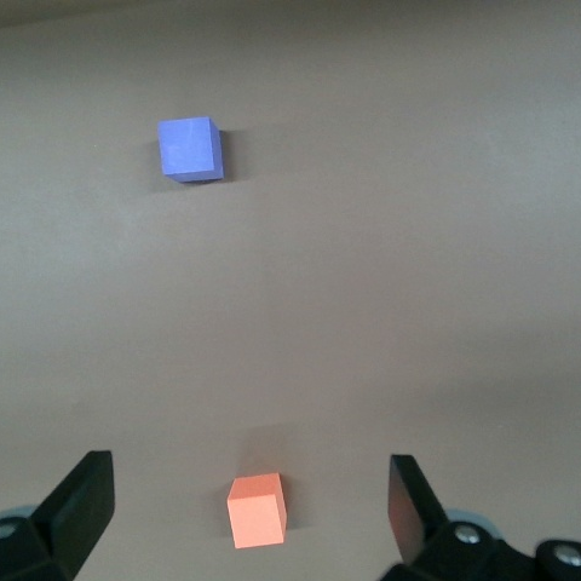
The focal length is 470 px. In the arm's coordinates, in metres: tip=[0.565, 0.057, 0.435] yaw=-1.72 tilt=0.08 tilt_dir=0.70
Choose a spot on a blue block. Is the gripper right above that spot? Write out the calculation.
Blue block: at (190, 142)
Spot straight below the gripper: (295, 317)
Offset right in the picture ≈ -0.113 m
Offset up in the picture ≈ 0.206 m
Picture right, in the arm's axes = (cos(yaw), sin(yaw)) = (cos(-1.72), sin(-1.72)) = (-0.149, -0.989)
Picture up, in the arm's axes = (-sin(yaw), cos(yaw)) = (0.989, -0.149)
Move = offset right · picture right + offset up · picture up = -0.113 · (-0.149, -0.989) + 0.206 · (0.989, -0.149) = (0.221, 0.081) m
Target = tip + move = (0.565, 0.057) + (0.221, 0.081) = (0.786, 0.138) m
Length of the move = √(0.221² + 0.081²) = 0.235 m
Lined up (within 0.02 m)? 0.235 ≥ 0.02, so no
